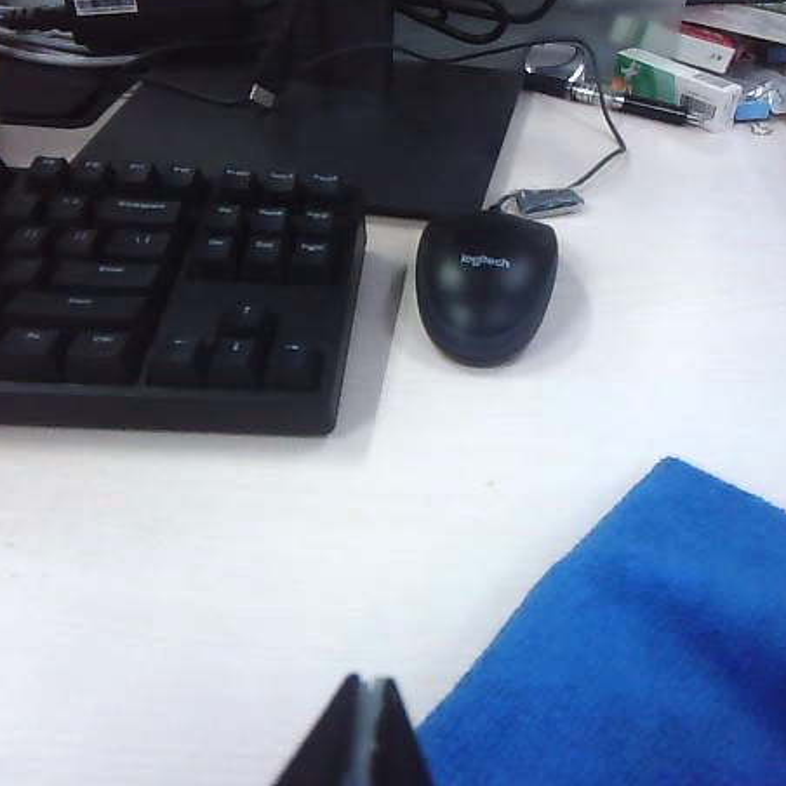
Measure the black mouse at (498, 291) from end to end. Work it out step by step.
Real size ≈ 5.8 cm
Edges: (417, 265), (547, 308)
Apparent size = sqrt((547 - 417)^2 + (308 - 265)^2) = 137 px
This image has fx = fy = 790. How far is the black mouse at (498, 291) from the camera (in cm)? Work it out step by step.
Distance = focal length * real size / apparent size = 790 * 5.8 / 137 = 33.4 cm
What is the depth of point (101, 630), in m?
0.226
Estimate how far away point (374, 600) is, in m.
0.237
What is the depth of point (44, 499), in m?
0.261
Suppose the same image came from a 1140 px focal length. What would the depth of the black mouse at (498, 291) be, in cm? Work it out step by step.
Distance = focal length * real size / apparent size = 1140 * 5.8 / 137 = 48.3 cm
